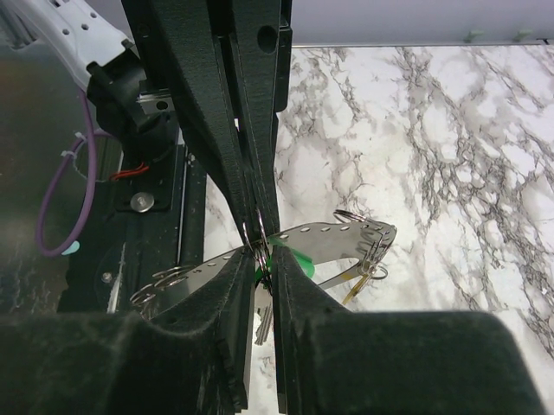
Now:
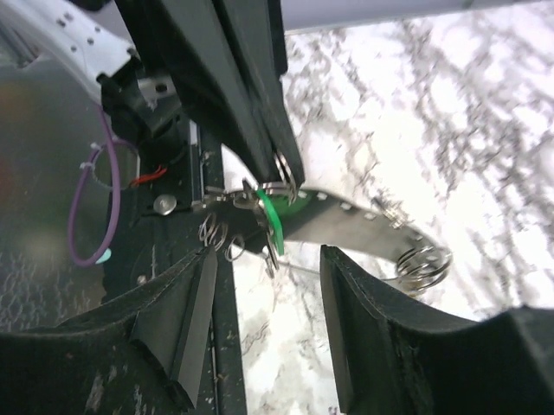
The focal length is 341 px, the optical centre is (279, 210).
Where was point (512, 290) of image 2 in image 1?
hidden
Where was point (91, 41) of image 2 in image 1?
[85, 28]
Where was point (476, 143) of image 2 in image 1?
[462, 175]
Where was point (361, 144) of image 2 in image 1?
[348, 164]
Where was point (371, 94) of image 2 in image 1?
[364, 116]
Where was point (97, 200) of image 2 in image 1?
[73, 190]
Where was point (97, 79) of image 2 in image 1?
[87, 68]
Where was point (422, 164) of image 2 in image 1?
[407, 190]
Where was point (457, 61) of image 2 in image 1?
[452, 93]
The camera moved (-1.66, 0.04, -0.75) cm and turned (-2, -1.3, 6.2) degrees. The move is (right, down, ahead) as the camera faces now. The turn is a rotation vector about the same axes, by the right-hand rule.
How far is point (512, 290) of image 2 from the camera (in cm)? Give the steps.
Same point in image 1: hidden, so can't triangulate
Estimated depth ≈ 37.7 cm
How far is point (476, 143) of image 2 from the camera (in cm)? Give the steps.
Same point in image 1: (462, 175)
Lens distortion: small
Without the rotation = (462, 175) rotated by (2, 1.3, -6.2) degrees = (467, 142)
Shift in x = 467 - 476 = -9 px, too small to triangulate
Estimated depth ≈ 47.4 cm
